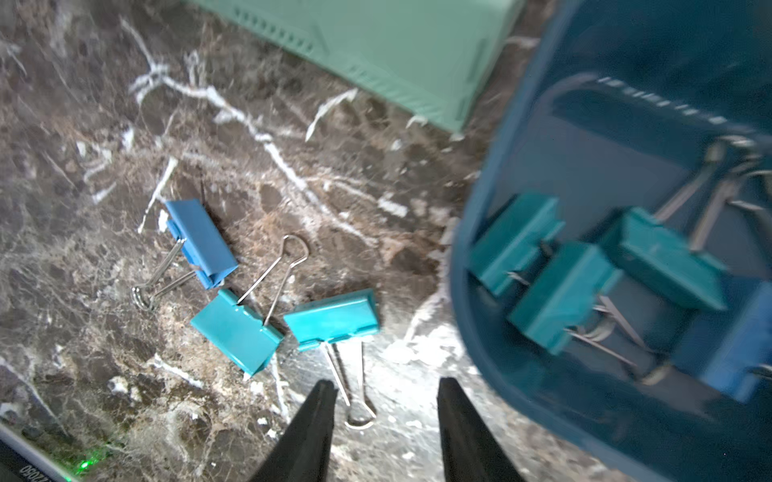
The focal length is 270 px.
(1) Need depth of the dark blue storage box @ (647, 77) from the camera.
1) 42 millimetres 2) 24 millimetres 3) 76 millimetres 4) 134 millimetres
Solution: 4)
(2) How much is the width of the teal binder clip @ (524, 229)?
1) 31 millimetres 2) 64 millimetres 3) 133 millimetres 4) 276 millimetres
Solution: 1)
(3) How long is the teal binder clip @ (524, 229) in actual size?
1) 22 millimetres 2) 34 millimetres 3) 53 millimetres
Solution: 3)
